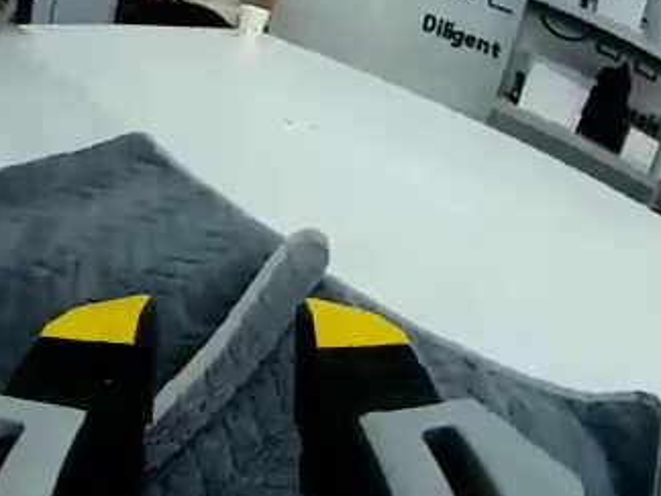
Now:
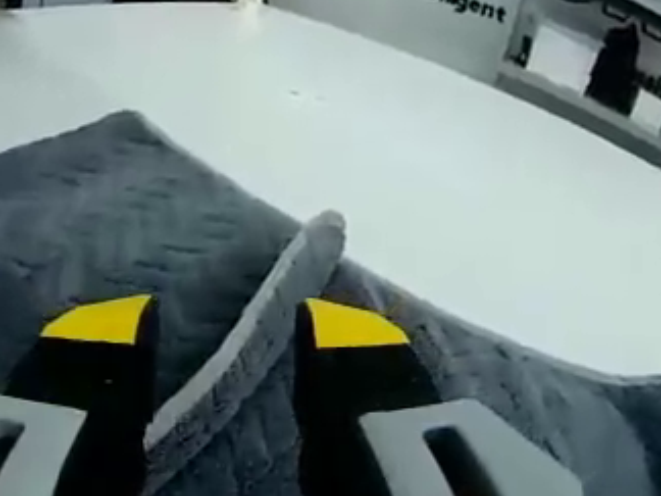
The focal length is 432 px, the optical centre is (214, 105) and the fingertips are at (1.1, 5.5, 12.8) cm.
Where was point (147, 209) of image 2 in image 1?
[155, 223]
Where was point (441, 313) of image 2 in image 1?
[415, 327]
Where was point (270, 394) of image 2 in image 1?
[261, 387]
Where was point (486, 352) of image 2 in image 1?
[456, 363]
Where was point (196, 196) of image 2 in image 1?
[198, 214]
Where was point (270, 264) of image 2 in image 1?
[255, 272]
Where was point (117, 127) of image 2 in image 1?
[127, 147]
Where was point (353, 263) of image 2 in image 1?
[336, 279]
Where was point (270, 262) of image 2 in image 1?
[255, 271]
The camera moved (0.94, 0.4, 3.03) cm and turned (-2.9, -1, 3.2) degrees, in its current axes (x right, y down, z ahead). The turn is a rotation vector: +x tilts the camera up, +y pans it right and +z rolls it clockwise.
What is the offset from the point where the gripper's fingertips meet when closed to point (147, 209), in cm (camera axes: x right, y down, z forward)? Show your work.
Same point in image 1: (155, 223)
Lens distortion: small
With the camera's turn undone = (155, 223) rotated by (2.9, 1, -3.2) degrees = (169, 202)
Shift in x = 169 - 147 = 22 px
Pixels from centre = 169 - 214 = -45 px
Depth = (focal length * move right - pixels from centre * move ahead) / shift = (432 * 0.94 - (-45) * 3.03) / 22 = (406.08 - (-136.35)) / 22 = 542.43 / 22 = 24.7 cm
Right of the camera ~ -3.9 cm
Down from the camera ~ 6.1 cm
From the fingertips = (right, down, depth) - fingertips = (-3.9, 6.1, 24.7) - (1.1, 5.5, 12.8) = (-5.0, 0.6, 11.9) cm
Between the fingers? no
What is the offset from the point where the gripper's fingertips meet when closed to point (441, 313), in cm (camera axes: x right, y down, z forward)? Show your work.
Same point in image 1: (415, 327)
Lens distortion: too large to triangulate
Depth ~ 20.2 cm
Right of the camera ~ 13.0 cm
Down from the camera ~ 11.9 cm
From the fingertips = (right, down, depth) - fingertips = (13.0, 11.9, 20.2) - (1.1, 5.5, 12.8) = (11.9, 6.4, 7.4) cm
Between the fingers? no
